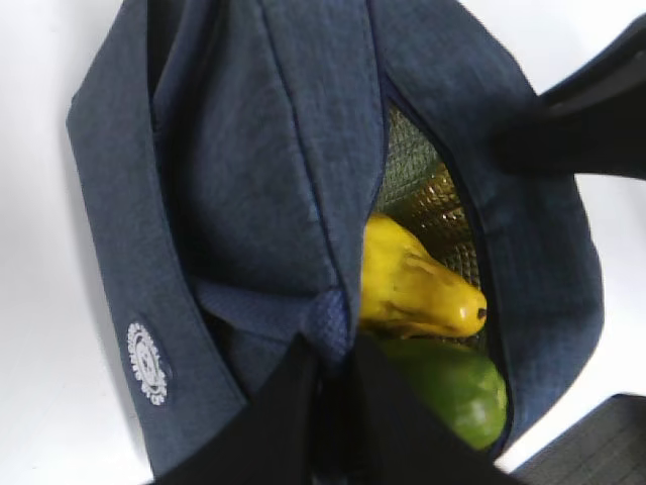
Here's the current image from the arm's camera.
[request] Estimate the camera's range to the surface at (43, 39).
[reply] Relative to the camera, the surface at (43, 39) sits at a depth of 0.319 metres.
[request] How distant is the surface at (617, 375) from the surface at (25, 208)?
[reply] The Euclidean distance from the surface at (25, 208) to the surface at (617, 375) measures 0.455 metres.
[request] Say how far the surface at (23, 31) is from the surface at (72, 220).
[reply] The real-world distance between the surface at (23, 31) and the surface at (72, 220) is approximately 0.127 metres.
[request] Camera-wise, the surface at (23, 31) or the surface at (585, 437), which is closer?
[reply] Measured from the camera, the closer of the surface at (23, 31) and the surface at (585, 437) is the surface at (23, 31).
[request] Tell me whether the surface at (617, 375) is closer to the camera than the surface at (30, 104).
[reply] Nope.
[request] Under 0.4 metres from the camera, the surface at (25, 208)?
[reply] Yep.
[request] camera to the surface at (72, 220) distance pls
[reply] Relative to the camera, the surface at (72, 220) sits at a depth of 0.298 metres.
